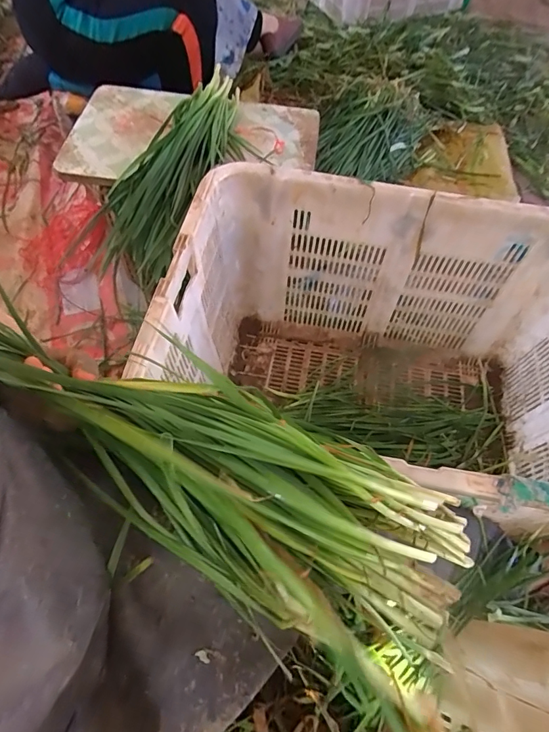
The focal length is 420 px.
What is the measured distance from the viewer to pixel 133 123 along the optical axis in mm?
854

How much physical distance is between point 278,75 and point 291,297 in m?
1.084

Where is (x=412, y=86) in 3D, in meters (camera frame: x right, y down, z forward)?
(0.463, -0.934, 1.444)

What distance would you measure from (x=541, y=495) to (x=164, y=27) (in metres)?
1.056

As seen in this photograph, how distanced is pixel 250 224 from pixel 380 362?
15.98 inches

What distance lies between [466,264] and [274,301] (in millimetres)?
381

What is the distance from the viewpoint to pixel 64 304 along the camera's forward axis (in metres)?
0.964

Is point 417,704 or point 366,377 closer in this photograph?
point 417,704

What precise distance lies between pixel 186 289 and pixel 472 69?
1531 millimetres

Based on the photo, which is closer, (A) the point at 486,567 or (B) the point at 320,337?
(A) the point at 486,567

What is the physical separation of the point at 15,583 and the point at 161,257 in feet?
1.697

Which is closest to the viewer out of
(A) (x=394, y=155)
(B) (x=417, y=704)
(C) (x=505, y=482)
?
(B) (x=417, y=704)

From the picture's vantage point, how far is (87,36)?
3.146 ft

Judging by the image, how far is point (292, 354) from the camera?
3.022 feet

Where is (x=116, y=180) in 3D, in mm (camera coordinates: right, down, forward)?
(-280, -328, 763)

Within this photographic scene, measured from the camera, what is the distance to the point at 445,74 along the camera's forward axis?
154.0 centimetres

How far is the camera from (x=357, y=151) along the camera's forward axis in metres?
1.220

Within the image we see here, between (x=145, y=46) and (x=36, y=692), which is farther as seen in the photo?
(x=145, y=46)

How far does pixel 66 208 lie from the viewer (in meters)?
1.145

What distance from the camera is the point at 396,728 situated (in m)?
0.232

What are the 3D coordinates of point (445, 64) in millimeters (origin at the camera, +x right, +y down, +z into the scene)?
(625, -1094, 1573)

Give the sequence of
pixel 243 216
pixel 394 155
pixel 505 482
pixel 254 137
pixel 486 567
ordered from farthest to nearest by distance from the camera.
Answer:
pixel 394 155, pixel 254 137, pixel 243 216, pixel 486 567, pixel 505 482

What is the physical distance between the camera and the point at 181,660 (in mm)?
336
